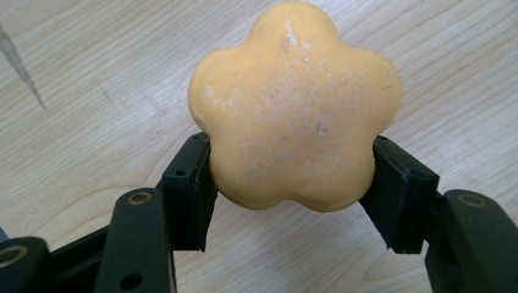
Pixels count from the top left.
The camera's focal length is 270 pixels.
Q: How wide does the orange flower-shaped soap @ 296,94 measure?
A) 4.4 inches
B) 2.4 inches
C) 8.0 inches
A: B
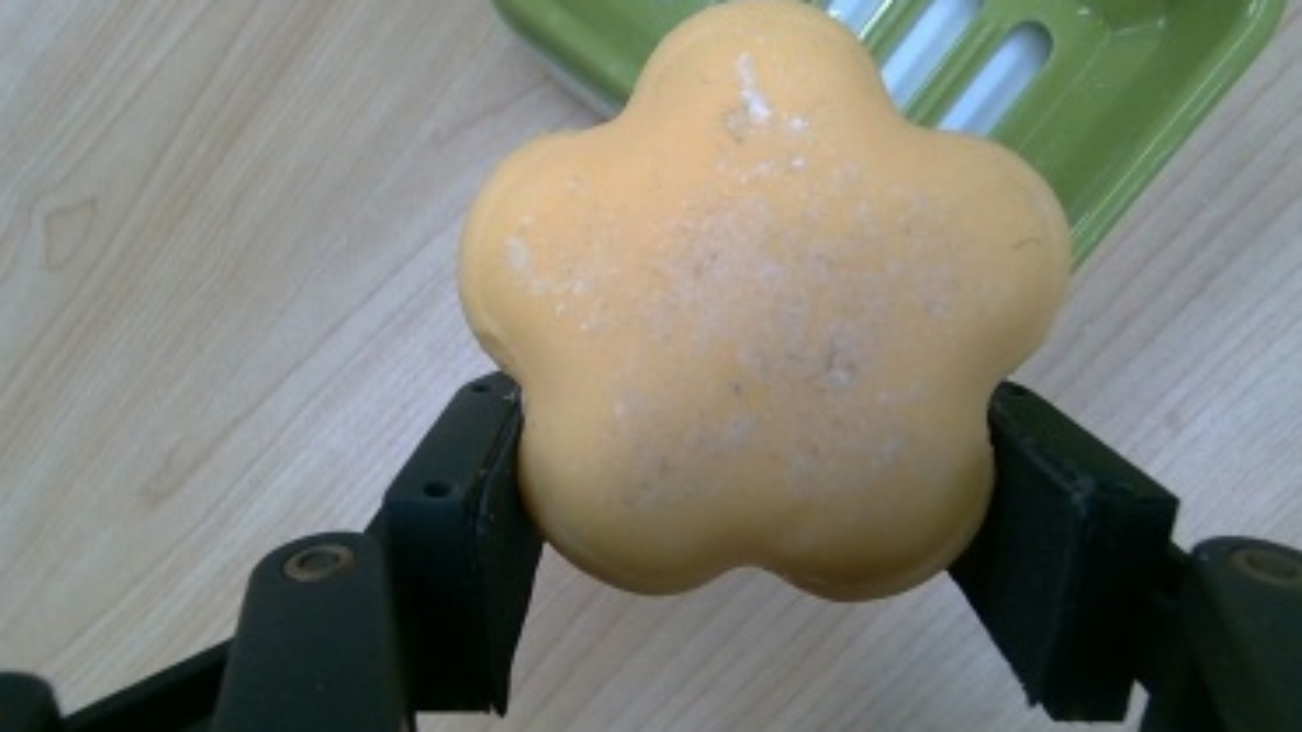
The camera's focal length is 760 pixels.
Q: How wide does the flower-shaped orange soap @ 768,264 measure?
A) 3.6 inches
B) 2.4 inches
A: B
